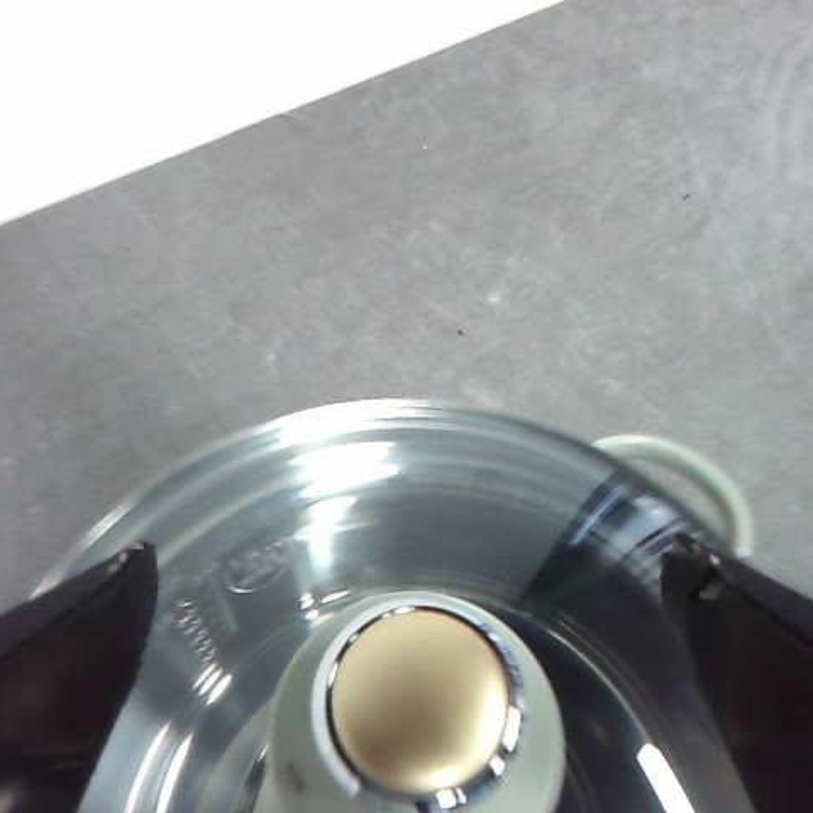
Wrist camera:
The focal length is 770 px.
I need to know whether the knob at (419, 702) is less than 0.12 m from the hand's fingertips. Return JSON. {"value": true}
